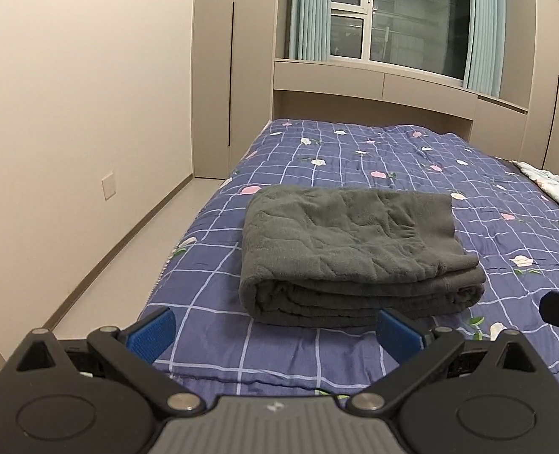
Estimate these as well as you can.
[request] Could you estimate how far the quilt at (358,162) is from the camera (centimeters)? Number only.
[reply] 87.4
[request] Does the gray towel at (353,254) lie farther from the camera than point (461,367)? True or false?
[reply] True.
[request] What's the camera's distance to point (163,80) (centimeters)? Number only.
[reply] 151.7
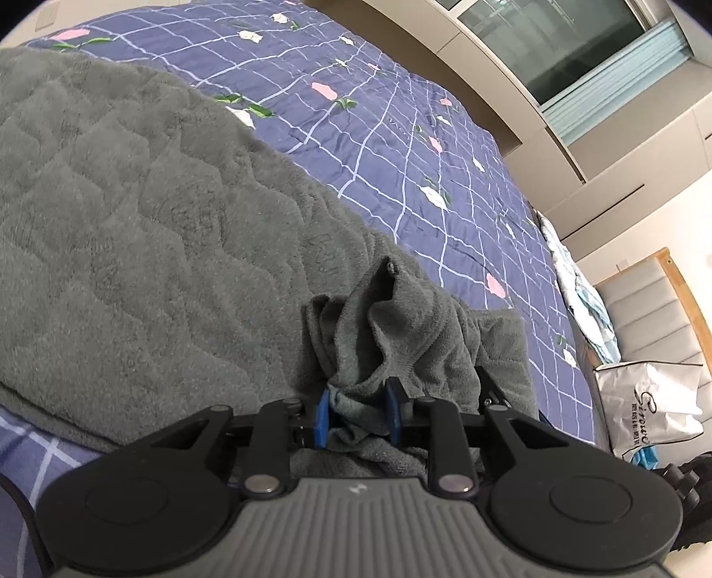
[request] Could you estimate how far the blue checked quilt at (400,147) is from the camera (centimeters)? Number only.
[reply] 46.1
[request] What's the camera's distance to point (120,185) (centimeters)? Number only.
[reply] 13.4
